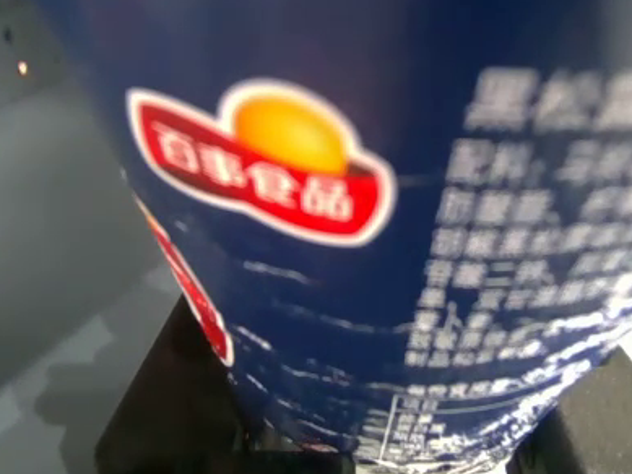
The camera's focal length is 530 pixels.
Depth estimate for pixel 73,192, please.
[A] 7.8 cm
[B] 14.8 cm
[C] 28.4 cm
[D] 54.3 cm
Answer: C
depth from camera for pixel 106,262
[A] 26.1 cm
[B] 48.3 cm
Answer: A
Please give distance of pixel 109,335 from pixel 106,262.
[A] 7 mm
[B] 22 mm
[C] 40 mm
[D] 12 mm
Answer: C
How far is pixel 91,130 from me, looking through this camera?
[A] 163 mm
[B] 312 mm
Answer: B
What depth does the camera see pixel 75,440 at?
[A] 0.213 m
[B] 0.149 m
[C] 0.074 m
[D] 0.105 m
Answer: A
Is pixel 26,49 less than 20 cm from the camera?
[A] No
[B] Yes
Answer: A
